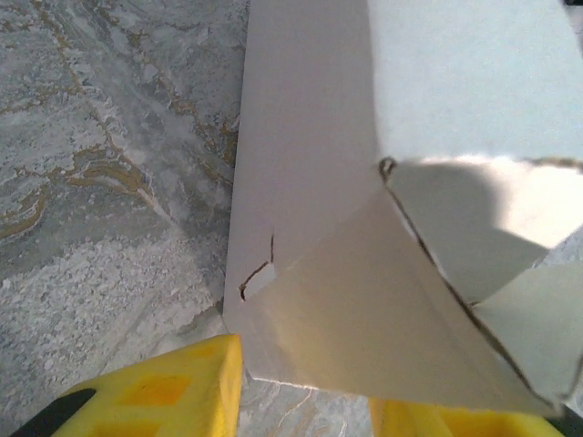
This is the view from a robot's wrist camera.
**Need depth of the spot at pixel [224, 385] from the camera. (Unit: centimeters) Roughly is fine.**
Seen from the camera, the spot at pixel [224, 385] lies at a depth of 7 cm.

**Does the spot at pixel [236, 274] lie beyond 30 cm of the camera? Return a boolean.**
False

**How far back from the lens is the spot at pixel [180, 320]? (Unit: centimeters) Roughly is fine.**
From the viewpoint of this photo, the spot at pixel [180, 320] is 15 cm away.

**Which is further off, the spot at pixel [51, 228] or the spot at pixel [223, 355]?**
As for the spot at pixel [51, 228] and the spot at pixel [223, 355], the farther away is the spot at pixel [51, 228].

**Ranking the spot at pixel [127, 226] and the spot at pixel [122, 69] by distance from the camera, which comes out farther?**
Of the spot at pixel [127, 226] and the spot at pixel [122, 69], the more remote from the camera is the spot at pixel [122, 69].

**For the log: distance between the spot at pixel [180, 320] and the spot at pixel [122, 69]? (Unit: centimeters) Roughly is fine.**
The vector from the spot at pixel [180, 320] to the spot at pixel [122, 69] has a length of 13 cm.

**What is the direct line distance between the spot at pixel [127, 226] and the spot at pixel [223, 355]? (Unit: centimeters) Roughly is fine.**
From the spot at pixel [127, 226] to the spot at pixel [223, 355] it is 10 cm.

